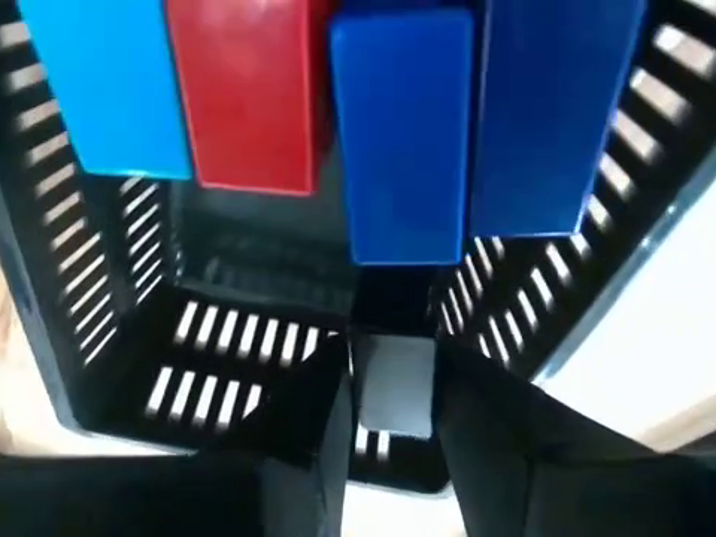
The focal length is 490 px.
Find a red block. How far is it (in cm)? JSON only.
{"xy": [248, 44], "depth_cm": 5.4}
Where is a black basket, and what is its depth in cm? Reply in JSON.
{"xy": [179, 290], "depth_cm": 16.8}
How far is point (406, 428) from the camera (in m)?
0.101
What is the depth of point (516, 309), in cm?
11.3
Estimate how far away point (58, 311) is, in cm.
11.1
